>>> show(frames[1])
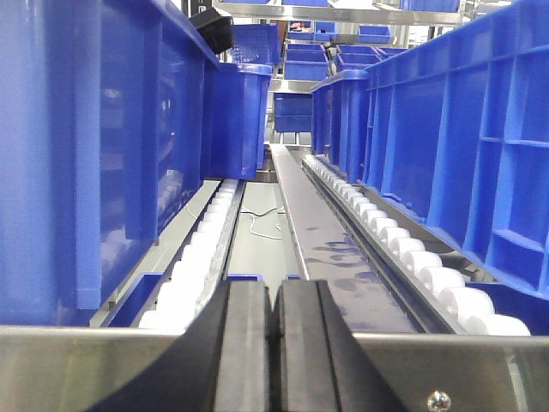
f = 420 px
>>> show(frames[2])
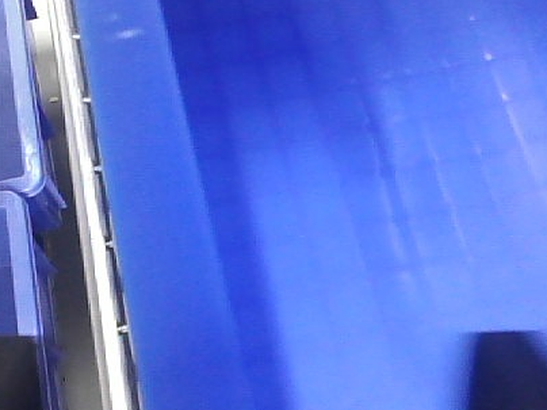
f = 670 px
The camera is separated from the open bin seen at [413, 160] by 29.9 cm.
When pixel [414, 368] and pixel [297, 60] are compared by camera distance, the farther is pixel [297, 60].
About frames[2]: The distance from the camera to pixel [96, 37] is 16.9 cm.
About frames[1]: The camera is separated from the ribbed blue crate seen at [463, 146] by 31.6 cm.
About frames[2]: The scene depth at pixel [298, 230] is 28.6 cm.
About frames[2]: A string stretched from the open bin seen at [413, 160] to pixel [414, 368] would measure 9.0 cm.
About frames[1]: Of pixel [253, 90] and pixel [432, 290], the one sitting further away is pixel [253, 90].
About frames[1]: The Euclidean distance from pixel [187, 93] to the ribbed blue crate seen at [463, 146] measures 23.9 cm.
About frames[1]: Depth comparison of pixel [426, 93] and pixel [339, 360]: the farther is pixel [426, 93].
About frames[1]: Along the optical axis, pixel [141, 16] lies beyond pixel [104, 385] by 7.3 cm.
